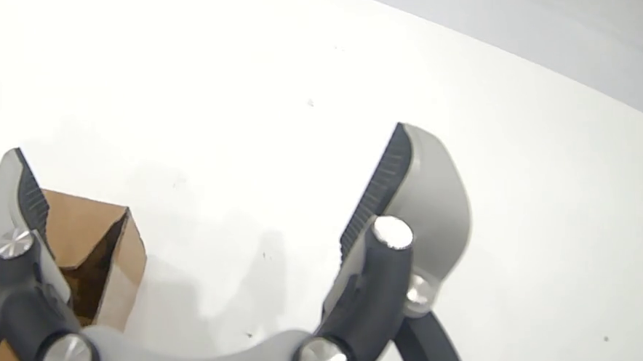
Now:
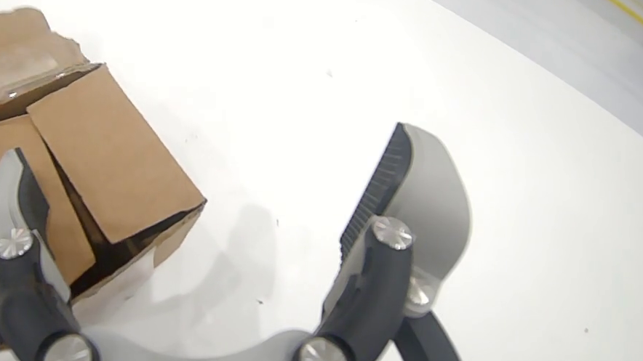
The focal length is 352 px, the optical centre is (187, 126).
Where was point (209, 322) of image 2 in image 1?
[214, 345]
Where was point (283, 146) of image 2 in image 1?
[275, 172]
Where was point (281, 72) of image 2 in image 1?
[270, 103]
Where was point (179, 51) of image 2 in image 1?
[172, 96]
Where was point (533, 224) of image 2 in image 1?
[544, 223]
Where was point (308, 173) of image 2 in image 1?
[302, 195]
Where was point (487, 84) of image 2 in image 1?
[483, 87]
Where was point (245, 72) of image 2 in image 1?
[235, 107]
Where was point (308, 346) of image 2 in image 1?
on the gripper
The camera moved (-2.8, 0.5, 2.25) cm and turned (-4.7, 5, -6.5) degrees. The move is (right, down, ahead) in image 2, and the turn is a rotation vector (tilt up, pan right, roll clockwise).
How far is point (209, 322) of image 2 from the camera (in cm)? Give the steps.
Same point in image 1: (214, 345)
Lens distortion: too large to triangulate
Estimated depth ≈ 18.4 cm
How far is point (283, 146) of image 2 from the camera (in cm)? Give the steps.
Same point in image 1: (275, 172)
Lens distortion: small
Without the rotation = (275, 172) rotated by (4.7, -5, 6.5) degrees = (238, 150)
Disparity in x = 238 - 283 = -45 px
Pixels from centre = 238 - 187 = 51 px
Depth = (focal length × move right - pixels from centre × move ahead) / disparity = (352 × (-2.8) - 51 × 2.25) / (-45) = (-985.6 - 114.75) / (-45) = -1100.35 / (-45) = 24.5 cm
